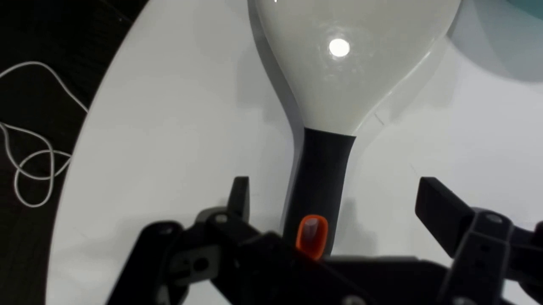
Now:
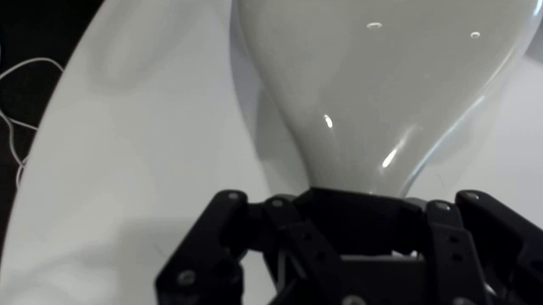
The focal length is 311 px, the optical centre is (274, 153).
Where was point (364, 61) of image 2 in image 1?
[347, 75]
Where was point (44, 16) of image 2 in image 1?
[32, 20]
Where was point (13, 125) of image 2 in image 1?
[8, 130]
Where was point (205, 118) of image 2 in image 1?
[218, 125]
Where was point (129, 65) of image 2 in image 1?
[152, 84]
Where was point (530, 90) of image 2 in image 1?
[482, 90]
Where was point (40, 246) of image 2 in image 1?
[85, 239]
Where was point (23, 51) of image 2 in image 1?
[13, 56]
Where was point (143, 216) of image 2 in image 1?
[170, 209]
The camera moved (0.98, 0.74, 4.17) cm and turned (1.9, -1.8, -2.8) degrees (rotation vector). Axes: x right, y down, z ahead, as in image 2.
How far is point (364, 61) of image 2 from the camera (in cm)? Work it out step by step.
Match in image 1: (347, 75)
Lens distortion: small
Without the rotation = (347, 75) rotated by (-1.9, 1.8, 2.8) degrees = (360, 89)
Parallax in y = 89 − 61 = 28 px
Pixels from centre = 89 − 153 = -64 px
Depth = (focal length × move down − pixels from centre × move ahead) ÷ parallax = (311 × 0.74 − (-64) × 4.17) ÷ 28 = (230.14 − (-266.88)) ÷ 28 = 497.02 ÷ 28 = 17.8 cm
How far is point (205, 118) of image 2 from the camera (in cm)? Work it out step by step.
Match in image 1: (218, 125)
Lens distortion: small
Without the rotation = (218, 125) rotated by (-1.9, 1.8, 2.8) degrees = (229, 133)
Parallax in x = 229 − 205 = 24 px
Pixels from centre = 229 − 274 = -45 px
Depth = (focal length × move right − pixels from centre × move ahead) ÷ parallax = (311 × 0.98 − (-45) × 4.17) ÷ 24 = (304.78 − (-187.65)) ÷ 24 = 492.43 ÷ 24 = 20.5 cm
